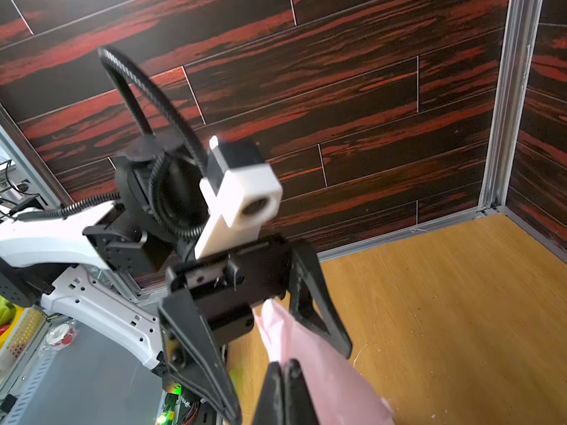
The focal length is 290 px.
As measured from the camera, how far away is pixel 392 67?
23.31 inches

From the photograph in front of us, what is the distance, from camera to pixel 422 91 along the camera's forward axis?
2.044 ft

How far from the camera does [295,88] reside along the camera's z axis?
59.6 centimetres

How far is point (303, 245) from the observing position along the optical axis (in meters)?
0.241

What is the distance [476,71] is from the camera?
24.05 inches

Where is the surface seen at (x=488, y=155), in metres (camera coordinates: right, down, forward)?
(0.506, -0.133, 0.718)

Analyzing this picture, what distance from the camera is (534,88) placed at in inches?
22.95

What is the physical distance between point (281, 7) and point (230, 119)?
216 mm

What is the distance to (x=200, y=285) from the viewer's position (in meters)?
0.215

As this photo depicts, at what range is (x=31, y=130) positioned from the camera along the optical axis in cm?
59.0

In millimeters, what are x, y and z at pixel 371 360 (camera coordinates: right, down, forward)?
(160, 253, 529)

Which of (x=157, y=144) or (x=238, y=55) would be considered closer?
(x=157, y=144)

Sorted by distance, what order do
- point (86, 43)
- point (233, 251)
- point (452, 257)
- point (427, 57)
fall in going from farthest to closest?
point (452, 257), point (427, 57), point (86, 43), point (233, 251)

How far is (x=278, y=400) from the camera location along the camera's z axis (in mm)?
74

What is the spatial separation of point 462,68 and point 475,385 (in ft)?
1.849

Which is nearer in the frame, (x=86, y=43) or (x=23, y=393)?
(x=86, y=43)

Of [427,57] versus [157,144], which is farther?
[427,57]

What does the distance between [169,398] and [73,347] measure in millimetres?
357

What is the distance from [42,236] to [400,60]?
65.6cm

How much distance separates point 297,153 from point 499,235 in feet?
1.615

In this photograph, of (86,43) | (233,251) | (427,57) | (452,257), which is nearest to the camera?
(233,251)

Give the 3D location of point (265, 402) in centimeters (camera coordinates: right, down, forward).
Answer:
(-0.5, 4.6, 7.4)

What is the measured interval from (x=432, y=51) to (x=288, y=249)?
1.845 feet
